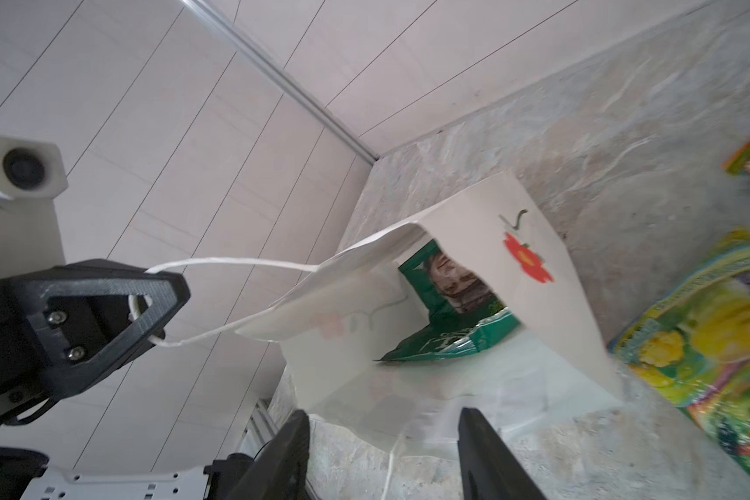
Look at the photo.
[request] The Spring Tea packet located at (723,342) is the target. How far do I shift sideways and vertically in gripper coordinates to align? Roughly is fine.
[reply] right by 9 in, down by 2 in
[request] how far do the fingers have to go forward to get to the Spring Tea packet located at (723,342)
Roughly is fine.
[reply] 4 in
